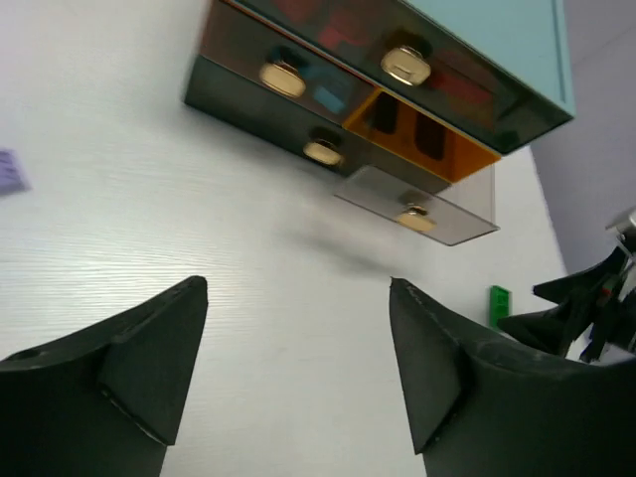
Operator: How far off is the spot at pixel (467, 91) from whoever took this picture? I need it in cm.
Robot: 35.1 centimetres.
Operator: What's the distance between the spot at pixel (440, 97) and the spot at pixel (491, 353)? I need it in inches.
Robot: 13.3 inches.
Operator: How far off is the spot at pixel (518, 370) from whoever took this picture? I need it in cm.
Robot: 6.2 centimetres.
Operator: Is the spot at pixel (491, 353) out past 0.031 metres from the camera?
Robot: Yes.
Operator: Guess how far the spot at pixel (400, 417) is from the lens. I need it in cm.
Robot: 44.8 centimetres.
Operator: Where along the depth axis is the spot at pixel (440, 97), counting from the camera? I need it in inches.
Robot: 14.3 inches.
